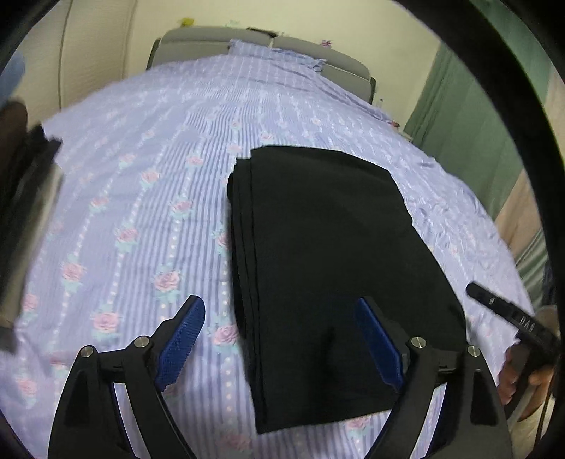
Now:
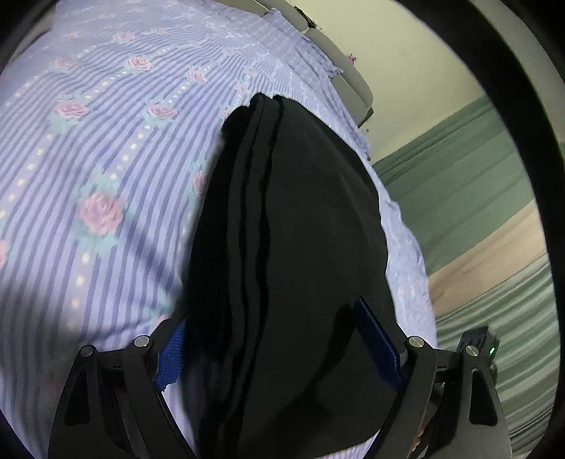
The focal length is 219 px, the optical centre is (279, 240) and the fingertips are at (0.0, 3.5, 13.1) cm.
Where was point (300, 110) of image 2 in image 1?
[268, 156]
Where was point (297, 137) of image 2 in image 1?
[267, 185]
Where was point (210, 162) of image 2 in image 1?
[226, 224]
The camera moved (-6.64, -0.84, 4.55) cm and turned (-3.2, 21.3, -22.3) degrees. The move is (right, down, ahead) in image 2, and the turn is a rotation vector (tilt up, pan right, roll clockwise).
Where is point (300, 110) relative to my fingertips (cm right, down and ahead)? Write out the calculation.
Match in image 1: (268, 156)
Lens distortion: large, but it has little effect on this depth
Corrected for the turn = (268, 156) rotated by (3.2, -21.3, 22.3) degrees = (222, 122)
Shift in x = 222 - 300 = -78 px
Pixels from centre = 222 - 279 = -57 px
Depth = (focal length * move right - pixels from centre * move ahead) / shift = (219 * (-6.64) - (-57) * 4.55) / (-78) = (-1454.16 - (-259.35)) / (-78) = -1194.81 / (-78) = 15.3 cm
Right of the camera: about 1.7 cm
Down from the camera: about -10.5 cm
Offset = (right, down, depth) - fingertips = (1.7, -10.5, 15.3) - (0.0, 3.5, 13.1) = (1.7, -14.0, 2.2) cm
If I closed now, would that point be between the fingertips? no
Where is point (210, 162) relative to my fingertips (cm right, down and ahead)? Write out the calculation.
Match in image 1: (226, 224)
Lens distortion: small
Corrected for the turn = (226, 224) rotated by (3.2, -21.3, 22.3) degrees = (143, 168)
Shift in x = 143 - 210 = -67 px
Pixels from centre = 143 - 279 = -136 px
Depth = (focal length * move right - pixels from centre * move ahead) / shift = (219 * (-6.64) - (-136) * 4.55) / (-67) = (-1454.16 - (-618.8)) / (-67) = -835.36 / (-67) = 12.5 cm
Right of the camera: about -4.3 cm
Down from the camera: about -4.8 cm
Offset = (right, down, depth) - fingertips = (-4.3, -4.8, 12.5) - (0.0, 3.5, 13.1) = (-4.3, -8.3, -0.6) cm
If I closed now, would that point be between the fingertips? no
